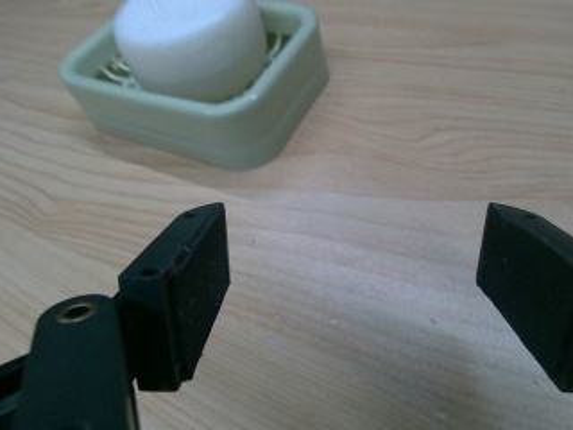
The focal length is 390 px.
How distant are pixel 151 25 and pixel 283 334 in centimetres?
13.7

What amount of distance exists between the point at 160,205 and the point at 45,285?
0.056 metres

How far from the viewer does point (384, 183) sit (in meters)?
0.161

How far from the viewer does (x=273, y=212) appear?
0.544 ft

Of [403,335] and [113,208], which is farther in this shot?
[113,208]

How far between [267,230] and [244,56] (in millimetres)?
77

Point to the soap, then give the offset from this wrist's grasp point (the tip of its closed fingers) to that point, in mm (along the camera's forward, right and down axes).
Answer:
(188, 45), offset (52, -59, -76)

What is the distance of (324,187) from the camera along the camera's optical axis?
167 mm

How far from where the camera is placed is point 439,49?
0.201m

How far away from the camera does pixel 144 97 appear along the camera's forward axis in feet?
0.572

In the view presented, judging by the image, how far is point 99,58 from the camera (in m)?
0.217

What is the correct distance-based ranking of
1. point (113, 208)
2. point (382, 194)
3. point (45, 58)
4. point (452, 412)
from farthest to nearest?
point (45, 58) > point (113, 208) > point (382, 194) > point (452, 412)

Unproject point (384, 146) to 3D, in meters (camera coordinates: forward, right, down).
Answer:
(0.172, 0.044, -0.031)

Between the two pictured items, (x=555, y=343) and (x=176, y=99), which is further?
(x=176, y=99)

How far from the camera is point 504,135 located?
0.527ft

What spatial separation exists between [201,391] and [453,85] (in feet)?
0.566

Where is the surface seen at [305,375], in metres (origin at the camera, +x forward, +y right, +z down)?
(0.126, 0.006, 0.052)

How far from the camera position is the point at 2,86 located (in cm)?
27.7

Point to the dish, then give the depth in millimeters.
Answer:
(212, 126), 164 millimeters
